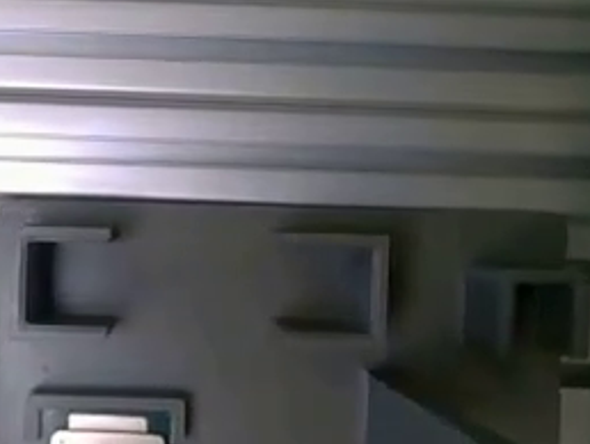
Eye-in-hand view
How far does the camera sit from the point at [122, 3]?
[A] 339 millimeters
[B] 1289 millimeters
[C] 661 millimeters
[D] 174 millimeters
A
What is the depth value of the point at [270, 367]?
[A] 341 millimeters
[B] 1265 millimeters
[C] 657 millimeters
A
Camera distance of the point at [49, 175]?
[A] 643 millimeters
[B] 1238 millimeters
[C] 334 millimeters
C
